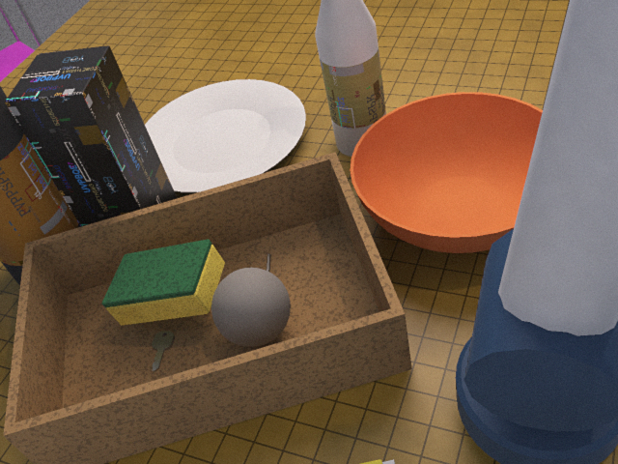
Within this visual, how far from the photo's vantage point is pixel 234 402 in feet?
1.67

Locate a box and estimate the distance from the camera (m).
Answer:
[89,133], 0.572 m

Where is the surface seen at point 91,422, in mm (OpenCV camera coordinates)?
(-159, 140, 486)

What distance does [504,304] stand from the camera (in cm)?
39.9

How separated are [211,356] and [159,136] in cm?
33.4

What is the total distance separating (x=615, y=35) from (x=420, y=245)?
334 millimetres

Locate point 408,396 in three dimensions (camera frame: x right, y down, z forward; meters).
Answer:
(0.078, 0.129, 0.519)

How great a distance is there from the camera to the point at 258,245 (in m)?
0.66

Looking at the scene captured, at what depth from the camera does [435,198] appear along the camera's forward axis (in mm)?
657

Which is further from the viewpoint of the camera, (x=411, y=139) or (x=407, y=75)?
(x=407, y=75)

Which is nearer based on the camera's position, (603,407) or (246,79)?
(603,407)

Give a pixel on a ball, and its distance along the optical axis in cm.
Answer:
(250,306), 53.0 cm

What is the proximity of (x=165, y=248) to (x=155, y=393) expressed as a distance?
0.15m

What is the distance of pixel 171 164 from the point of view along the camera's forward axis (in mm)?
768

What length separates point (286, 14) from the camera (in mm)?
983

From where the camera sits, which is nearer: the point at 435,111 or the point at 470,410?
the point at 470,410

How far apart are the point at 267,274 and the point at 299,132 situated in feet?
0.81

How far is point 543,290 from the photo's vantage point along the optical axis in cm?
35.8

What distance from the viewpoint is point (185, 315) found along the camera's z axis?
1.848 feet
